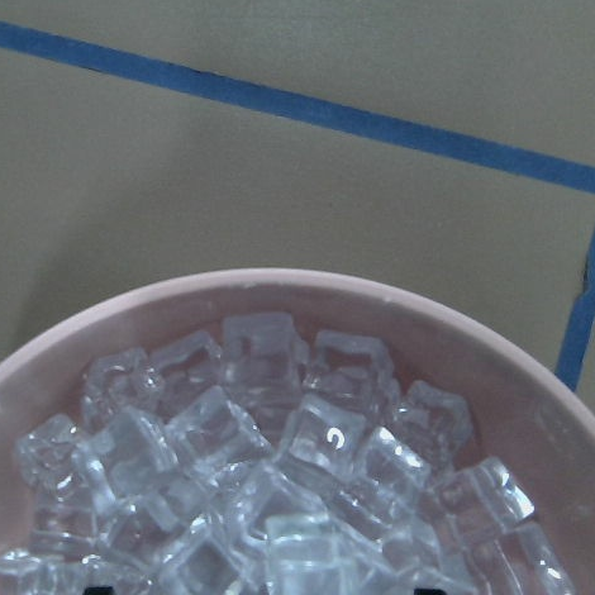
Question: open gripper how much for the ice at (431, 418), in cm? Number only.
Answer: 2.4

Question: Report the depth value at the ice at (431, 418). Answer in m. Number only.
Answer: 0.186

